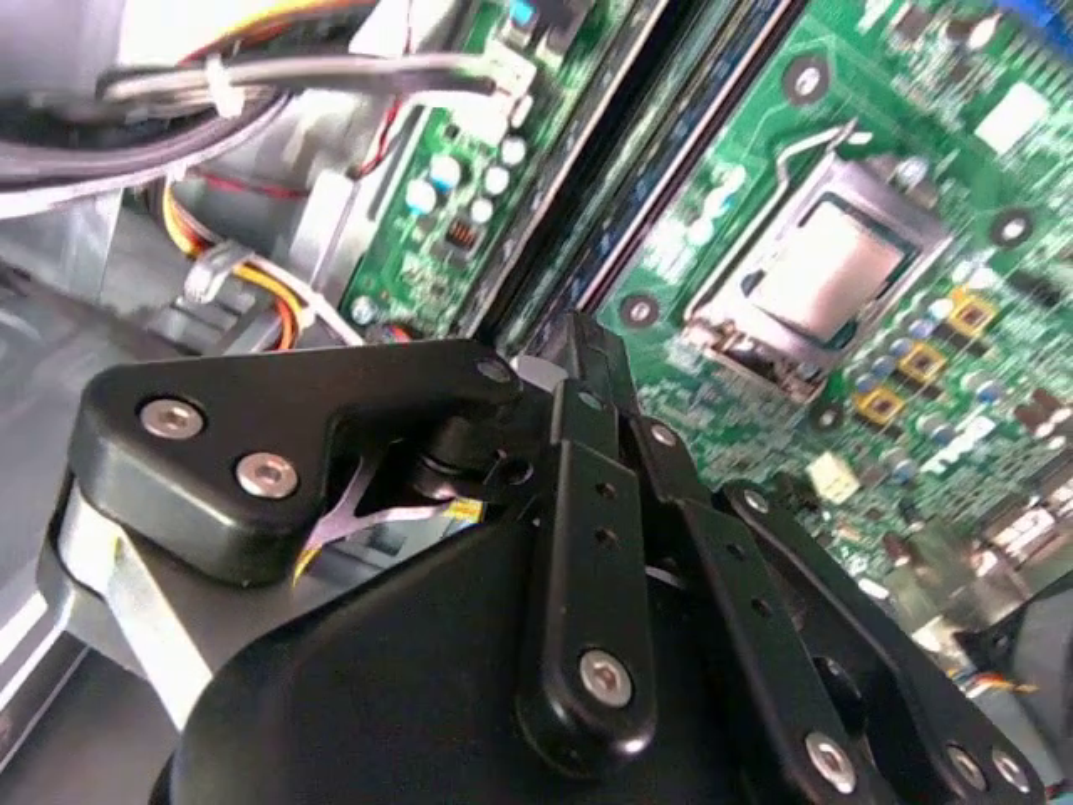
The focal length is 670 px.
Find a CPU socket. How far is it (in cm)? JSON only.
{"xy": [847, 244], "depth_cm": 18.4}
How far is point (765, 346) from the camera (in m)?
0.204
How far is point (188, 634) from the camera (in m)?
0.066
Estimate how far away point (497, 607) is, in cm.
7.6
